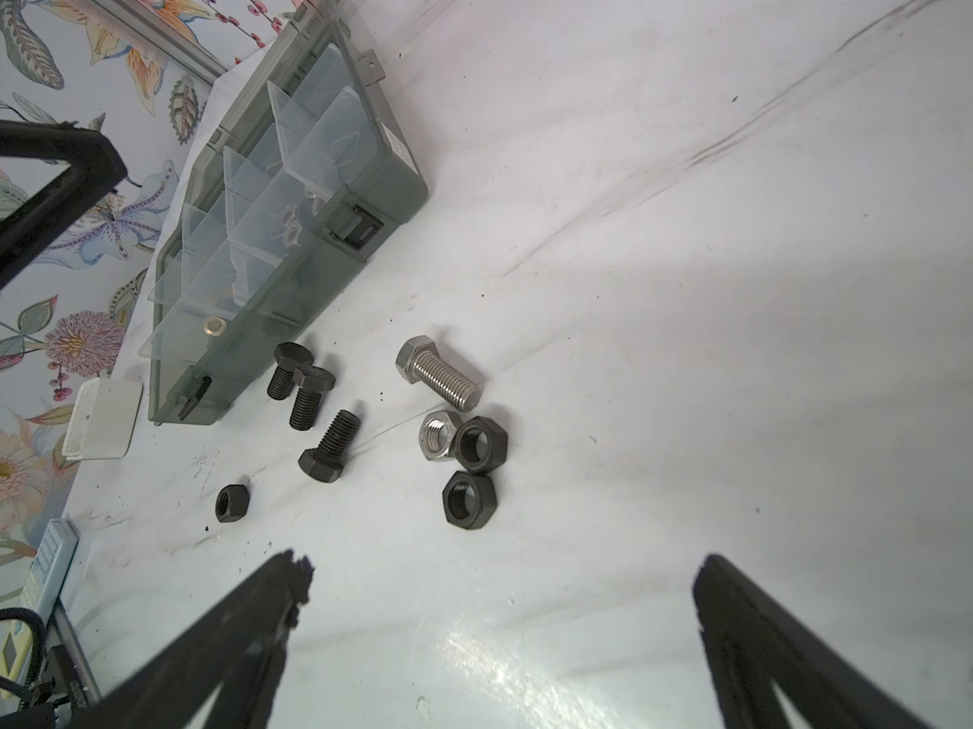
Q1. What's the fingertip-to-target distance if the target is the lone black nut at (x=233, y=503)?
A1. Roughly 296 mm

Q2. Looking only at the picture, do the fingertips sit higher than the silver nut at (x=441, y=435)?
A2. No

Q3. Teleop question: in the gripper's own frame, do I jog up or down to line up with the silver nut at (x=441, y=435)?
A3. Down

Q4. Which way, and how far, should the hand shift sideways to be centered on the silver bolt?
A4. 26 mm left

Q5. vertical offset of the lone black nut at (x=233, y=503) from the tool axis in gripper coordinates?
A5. 152 mm down

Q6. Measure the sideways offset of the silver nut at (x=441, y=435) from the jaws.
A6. 26 mm left

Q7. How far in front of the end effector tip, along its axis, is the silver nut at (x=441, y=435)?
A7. Roughly 121 mm

